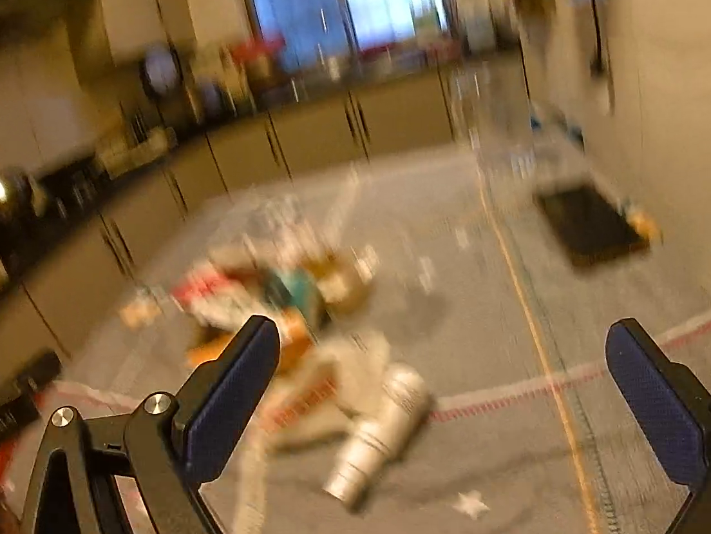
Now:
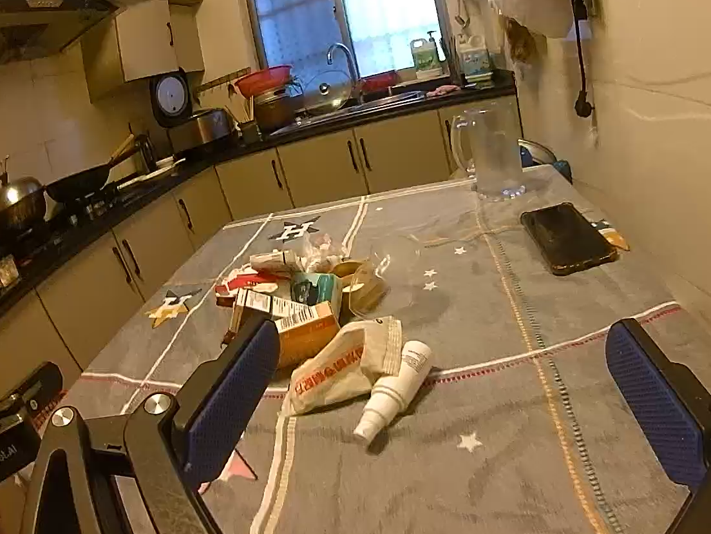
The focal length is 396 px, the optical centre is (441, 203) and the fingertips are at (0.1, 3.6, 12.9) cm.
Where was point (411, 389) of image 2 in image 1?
[398, 435]
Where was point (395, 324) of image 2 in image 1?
[380, 349]
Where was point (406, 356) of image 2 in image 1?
[391, 391]
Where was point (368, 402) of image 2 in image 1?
[347, 449]
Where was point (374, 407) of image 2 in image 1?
[352, 460]
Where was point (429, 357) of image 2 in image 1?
[422, 389]
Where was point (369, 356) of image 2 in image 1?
[346, 394]
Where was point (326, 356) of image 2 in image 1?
[295, 391]
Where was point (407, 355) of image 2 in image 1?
[393, 388]
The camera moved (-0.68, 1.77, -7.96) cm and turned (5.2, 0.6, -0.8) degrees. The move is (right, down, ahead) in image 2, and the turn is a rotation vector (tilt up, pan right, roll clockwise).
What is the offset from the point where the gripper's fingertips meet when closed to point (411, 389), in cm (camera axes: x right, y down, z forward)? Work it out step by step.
Match in image 1: (398, 435)
Lens distortion: too large to triangulate
Estimated depth ≈ 27.6 cm
Right of the camera ≈ -2.3 cm
Down from the camera ≈ 14.1 cm
Offset = (right, down, depth) − fingertips = (-2.3, 14.1, 27.6) − (0.1, 3.6, 12.9) = (-2.4, 10.5, 14.7) cm
Between the fingers? no
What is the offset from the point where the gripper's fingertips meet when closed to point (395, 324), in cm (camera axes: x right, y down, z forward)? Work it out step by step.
Match in image 1: (380, 349)
Lens distortion: small
Corrected for the turn = (380, 349) rotated by (-5.2, -0.6, 0.8) degrees = (371, 391)
Shift in y = 391 − 324 = 67 px
Pixels from centre = 391 − 203 = 188 px
Depth = (focal length × move down − pixels from centre × move ahead) ÷ shift = (396 × 1.77 − 188 × (-7.96)) ÷ 67 = (700.92 − (-1496.48)) ÷ 67 = 2197.4 ÷ 67 = 32.8 cm
Right of the camera ≈ -4.0 cm
Down from the camera ≈ 10.4 cm
Offset = (right, down, depth) − fingertips = (-4.0, 10.4, 32.8) − (0.1, 3.6, 12.9) = (-4.1, 6.8, 19.9) cm
Between the fingers? no
